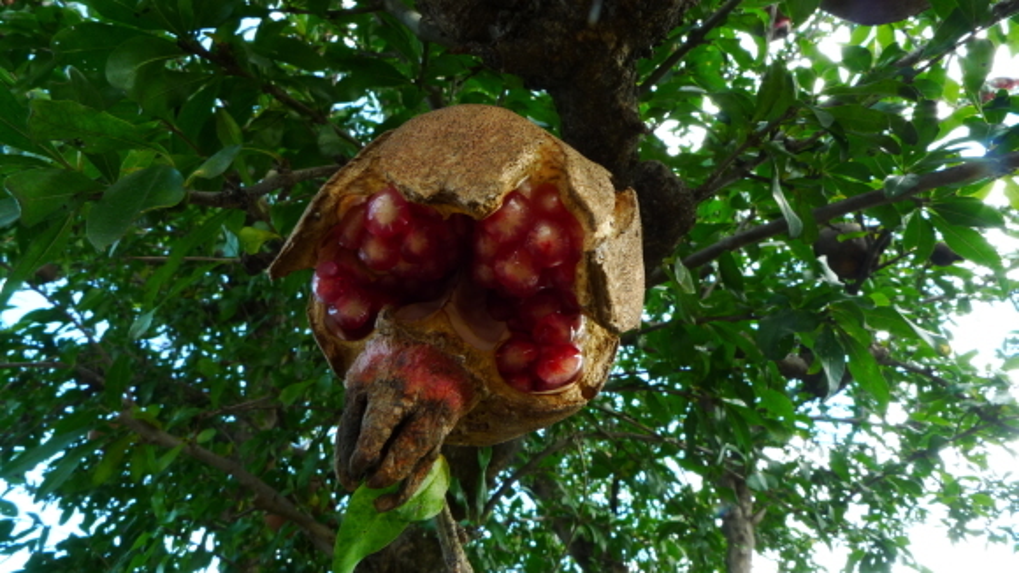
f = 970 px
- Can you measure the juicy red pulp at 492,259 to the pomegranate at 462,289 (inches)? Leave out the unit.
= 0.7
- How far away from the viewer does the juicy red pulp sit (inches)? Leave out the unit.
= 9.7
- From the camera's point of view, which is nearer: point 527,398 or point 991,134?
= point 527,398
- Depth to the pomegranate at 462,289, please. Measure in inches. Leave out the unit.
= 10.2
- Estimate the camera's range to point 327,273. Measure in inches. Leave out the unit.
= 10.3
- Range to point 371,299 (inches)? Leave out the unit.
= 10.4
